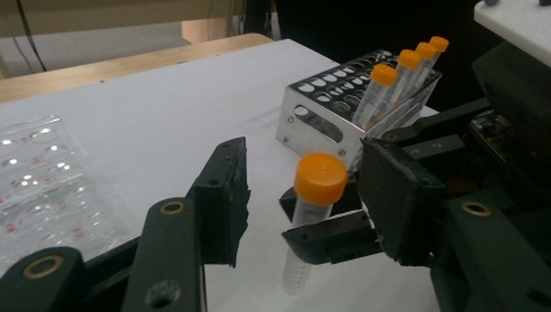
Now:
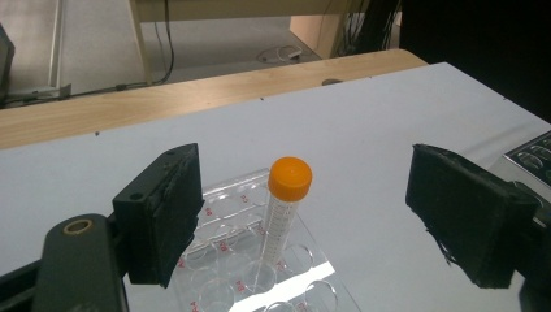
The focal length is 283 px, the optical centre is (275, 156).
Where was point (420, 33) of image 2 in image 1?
[294, 26]
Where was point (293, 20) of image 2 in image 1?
[183, 27]
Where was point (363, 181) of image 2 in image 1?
[195, 133]
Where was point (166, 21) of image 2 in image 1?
[28, 35]
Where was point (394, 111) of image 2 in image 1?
[234, 78]
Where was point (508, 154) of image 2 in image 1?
[290, 85]
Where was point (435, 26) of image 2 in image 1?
[304, 19]
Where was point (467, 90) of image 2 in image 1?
[302, 58]
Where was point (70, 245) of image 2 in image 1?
on the gripper
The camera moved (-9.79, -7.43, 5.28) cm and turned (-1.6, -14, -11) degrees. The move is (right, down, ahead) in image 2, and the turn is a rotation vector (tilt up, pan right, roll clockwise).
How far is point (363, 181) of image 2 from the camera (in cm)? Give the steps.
Match in image 1: (195, 133)
Lens distortion: small
Without the rotation = (195, 133) rotated by (1.6, 14, 11) degrees = (272, 118)
Disparity in x = 272 - 363 = -91 px
Pixels from centre = 272 - 275 = -3 px
Depth = (focal length * move right - pixels from centre * move ahead) / disparity = (283 * (-9.79) - (-3) * 5.28) / (-91) = (-2770.57 - (-15.84)) / (-91) = -2754.73 / (-91) = 30.3 cm
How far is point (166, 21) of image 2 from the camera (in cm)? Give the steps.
Match in image 1: (28, 35)
Lens distortion: small
Without the rotation = (28, 35) rotated by (1.6, 14, 11) degrees = (150, 11)
Disparity in x = 150 - 166 = -16 px
Pixels from centre = 150 - 275 = -125 px
Depth = (focal length * move right - pixels from centre * move ahead) / disparity = (283 * (-9.79) - (-125) * 5.28) / (-16) = (-2770.57 - (-660)) / (-16) = -2110.57 / (-16) = 131.9 cm
